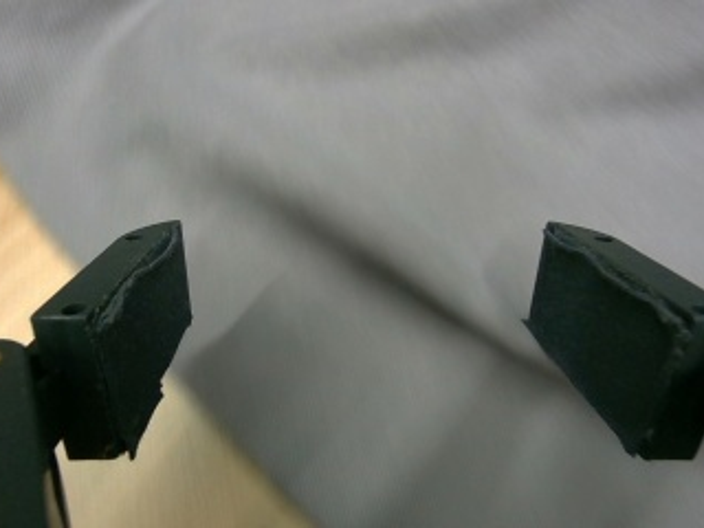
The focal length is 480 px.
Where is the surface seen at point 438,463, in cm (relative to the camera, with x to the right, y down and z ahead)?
(2.1, 4.8, 11.6)

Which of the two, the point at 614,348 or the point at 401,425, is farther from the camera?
the point at 401,425

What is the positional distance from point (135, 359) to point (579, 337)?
0.264 ft

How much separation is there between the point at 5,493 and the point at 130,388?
31mm

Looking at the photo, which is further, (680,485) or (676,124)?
(676,124)

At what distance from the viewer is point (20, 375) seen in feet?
0.201

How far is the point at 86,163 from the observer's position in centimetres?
14.7

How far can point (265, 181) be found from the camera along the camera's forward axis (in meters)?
0.141

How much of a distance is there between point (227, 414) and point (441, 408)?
5.5 cm

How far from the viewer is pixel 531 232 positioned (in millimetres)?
137

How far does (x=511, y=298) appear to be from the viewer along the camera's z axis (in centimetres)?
12.9

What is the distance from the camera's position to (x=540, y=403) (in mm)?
121

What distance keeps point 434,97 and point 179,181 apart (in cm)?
8.5

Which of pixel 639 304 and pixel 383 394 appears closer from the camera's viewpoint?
pixel 639 304

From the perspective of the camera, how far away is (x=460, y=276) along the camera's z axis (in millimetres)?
131

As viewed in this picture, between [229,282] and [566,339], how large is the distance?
8.7cm

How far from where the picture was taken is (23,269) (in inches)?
5.26

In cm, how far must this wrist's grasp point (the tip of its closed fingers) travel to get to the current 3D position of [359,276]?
2.1

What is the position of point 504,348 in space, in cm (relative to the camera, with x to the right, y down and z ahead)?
(3.9, 2.2, 12.5)

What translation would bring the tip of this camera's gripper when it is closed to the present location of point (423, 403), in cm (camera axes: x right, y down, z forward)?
(1.3, 2.9, 0.8)

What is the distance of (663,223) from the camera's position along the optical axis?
5.35 inches

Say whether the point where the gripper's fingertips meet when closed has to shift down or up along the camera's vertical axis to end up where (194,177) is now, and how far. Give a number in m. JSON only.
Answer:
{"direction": "up", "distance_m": 0.034}

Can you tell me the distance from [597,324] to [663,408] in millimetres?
17

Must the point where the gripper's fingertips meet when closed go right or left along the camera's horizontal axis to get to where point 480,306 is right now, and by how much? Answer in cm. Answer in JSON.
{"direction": "right", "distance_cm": 2.9}

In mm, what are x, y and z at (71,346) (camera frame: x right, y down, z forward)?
(-41, 12, 68)
